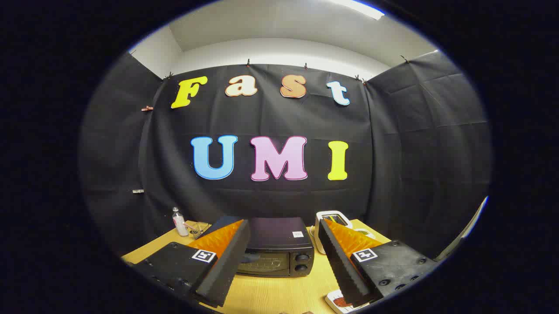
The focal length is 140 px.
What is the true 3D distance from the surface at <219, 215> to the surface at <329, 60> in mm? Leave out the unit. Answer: 1856
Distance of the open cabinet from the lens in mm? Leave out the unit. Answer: can't see any open cabinet
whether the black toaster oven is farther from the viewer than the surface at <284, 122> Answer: nope
